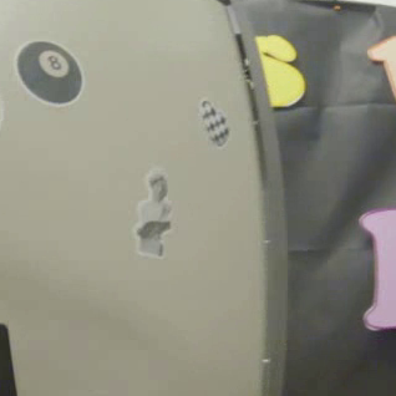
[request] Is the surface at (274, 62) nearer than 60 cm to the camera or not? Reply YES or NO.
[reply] NO
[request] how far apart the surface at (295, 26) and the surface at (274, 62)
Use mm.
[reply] 143 mm
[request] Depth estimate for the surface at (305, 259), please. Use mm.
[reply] 841 mm
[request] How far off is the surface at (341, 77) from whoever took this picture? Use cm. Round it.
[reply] 87 cm
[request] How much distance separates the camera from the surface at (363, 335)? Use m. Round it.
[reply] 0.79 m
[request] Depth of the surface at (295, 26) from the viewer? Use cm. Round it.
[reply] 91 cm
